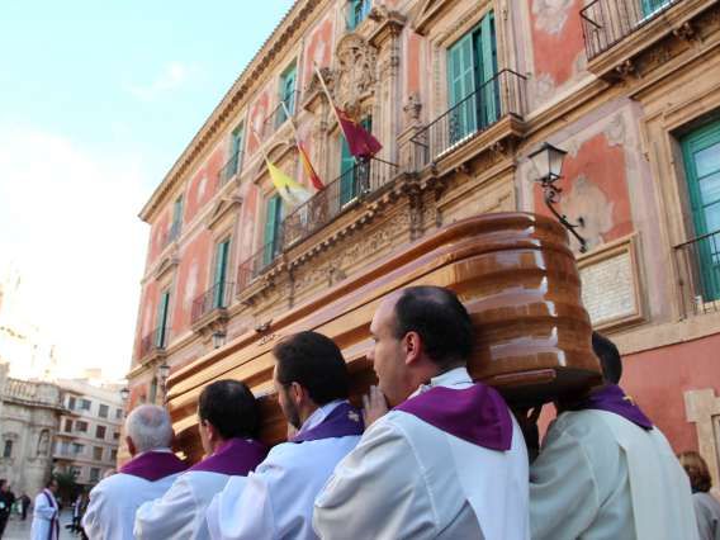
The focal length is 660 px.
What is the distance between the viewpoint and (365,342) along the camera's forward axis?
2975 mm

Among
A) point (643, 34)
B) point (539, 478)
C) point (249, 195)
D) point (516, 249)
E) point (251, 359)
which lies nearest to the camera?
point (539, 478)

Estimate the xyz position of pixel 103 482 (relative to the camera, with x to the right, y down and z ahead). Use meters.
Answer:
(-1.41, 1.17, 3.64)

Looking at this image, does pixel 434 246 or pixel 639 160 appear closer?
pixel 434 246

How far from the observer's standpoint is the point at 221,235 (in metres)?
20.0

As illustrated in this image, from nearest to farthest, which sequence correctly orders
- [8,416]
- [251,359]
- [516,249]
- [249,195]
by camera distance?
[516,249] < [251,359] < [249,195] < [8,416]

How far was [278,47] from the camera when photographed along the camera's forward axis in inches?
782

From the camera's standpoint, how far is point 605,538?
2110mm

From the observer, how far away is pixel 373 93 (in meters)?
14.3

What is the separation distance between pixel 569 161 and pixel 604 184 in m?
0.75

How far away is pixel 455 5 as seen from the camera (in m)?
12.3

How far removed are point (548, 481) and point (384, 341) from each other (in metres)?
0.69

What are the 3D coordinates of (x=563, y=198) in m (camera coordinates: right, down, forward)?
(2.72, -0.96, 8.88)

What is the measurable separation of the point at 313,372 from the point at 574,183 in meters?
7.00

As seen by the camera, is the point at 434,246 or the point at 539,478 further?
the point at 434,246

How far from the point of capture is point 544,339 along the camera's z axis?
2.38m

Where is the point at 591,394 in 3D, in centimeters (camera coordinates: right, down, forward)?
(85, 46, 243)

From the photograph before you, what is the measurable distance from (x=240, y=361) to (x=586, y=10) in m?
7.69

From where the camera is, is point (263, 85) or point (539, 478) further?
point (263, 85)

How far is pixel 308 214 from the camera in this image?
569 inches

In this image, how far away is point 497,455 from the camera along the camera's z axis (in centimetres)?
181

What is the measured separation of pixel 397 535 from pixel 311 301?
213 centimetres

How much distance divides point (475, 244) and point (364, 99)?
41.0 feet
